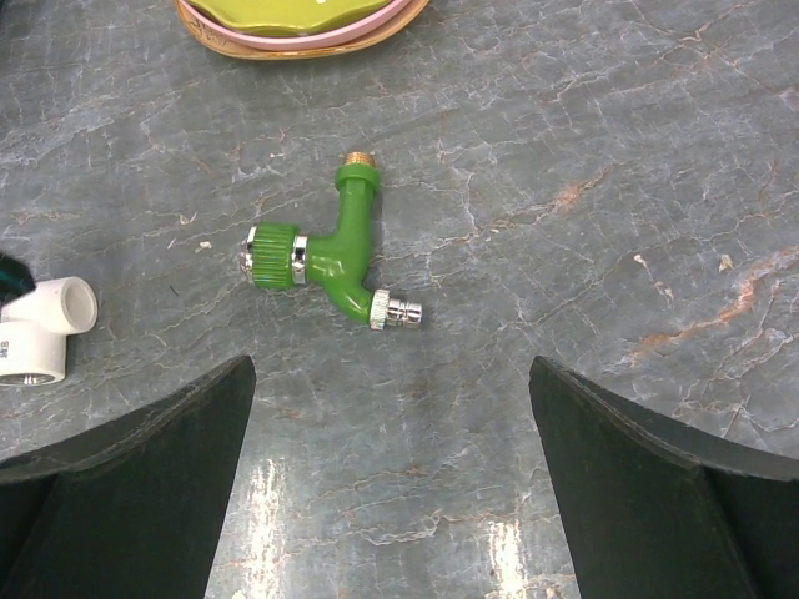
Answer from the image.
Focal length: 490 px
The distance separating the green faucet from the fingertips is 0.139 m.
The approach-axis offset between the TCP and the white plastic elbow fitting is 0.087 m.
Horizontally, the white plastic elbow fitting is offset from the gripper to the left.
